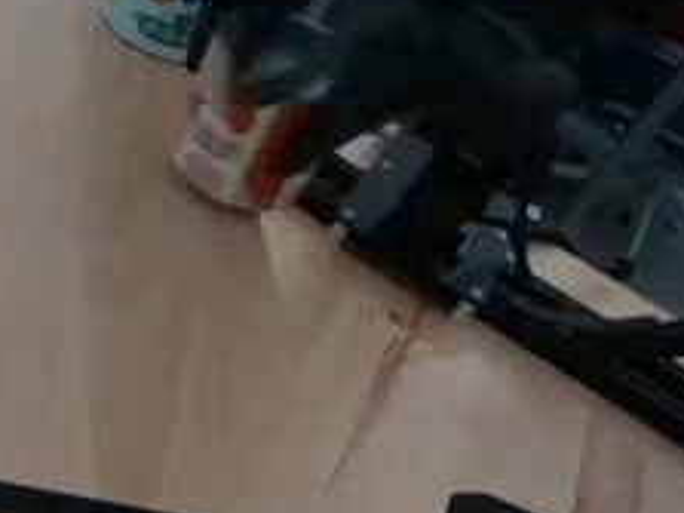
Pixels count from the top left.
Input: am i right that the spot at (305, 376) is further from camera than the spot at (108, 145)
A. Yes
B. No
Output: A
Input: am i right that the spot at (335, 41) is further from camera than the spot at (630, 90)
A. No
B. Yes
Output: A
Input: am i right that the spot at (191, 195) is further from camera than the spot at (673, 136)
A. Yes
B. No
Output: B
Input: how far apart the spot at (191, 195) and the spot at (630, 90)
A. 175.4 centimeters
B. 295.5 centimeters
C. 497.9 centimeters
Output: B
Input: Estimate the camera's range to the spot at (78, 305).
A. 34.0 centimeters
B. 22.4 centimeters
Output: A
